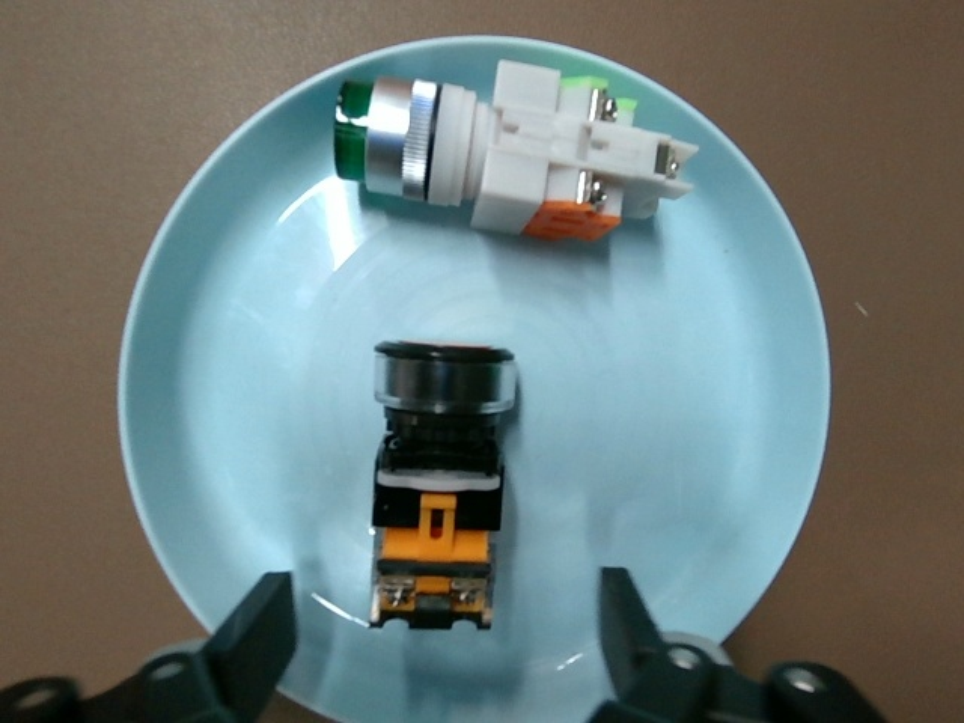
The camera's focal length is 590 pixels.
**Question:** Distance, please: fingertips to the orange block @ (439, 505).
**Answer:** 4.6 centimeters.

